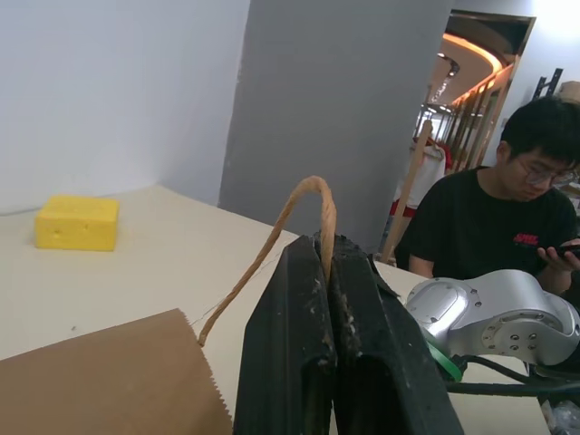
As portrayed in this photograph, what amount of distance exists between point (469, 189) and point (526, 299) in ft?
2.387

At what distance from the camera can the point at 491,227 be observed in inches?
35.48

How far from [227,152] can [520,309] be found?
891mm

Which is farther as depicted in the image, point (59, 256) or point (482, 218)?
point (482, 218)

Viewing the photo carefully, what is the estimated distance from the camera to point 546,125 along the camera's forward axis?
2.664 feet

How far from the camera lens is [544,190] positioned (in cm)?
84.8

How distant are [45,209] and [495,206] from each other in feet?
3.119

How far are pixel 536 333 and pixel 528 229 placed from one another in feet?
2.523

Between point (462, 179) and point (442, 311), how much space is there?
750 millimetres

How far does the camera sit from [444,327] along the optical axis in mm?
265

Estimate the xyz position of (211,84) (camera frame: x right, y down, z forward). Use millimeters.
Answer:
(-196, -338, 893)

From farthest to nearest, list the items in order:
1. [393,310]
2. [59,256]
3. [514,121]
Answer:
[514,121] > [59,256] > [393,310]

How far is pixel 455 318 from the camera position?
268 mm

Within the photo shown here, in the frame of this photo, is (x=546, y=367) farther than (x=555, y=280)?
No

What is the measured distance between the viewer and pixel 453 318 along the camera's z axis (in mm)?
268

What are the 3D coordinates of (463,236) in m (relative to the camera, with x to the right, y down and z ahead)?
(0.444, 0.043, 0.909)

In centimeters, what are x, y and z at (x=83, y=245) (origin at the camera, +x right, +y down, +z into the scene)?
(-28.4, 3.6, 48.9)

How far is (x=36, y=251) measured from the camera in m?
0.461

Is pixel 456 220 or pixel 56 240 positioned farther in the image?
pixel 456 220

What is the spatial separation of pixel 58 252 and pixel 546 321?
21.28 inches

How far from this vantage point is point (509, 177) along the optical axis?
861mm

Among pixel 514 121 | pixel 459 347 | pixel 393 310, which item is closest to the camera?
pixel 393 310

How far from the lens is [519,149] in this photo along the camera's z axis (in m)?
0.842
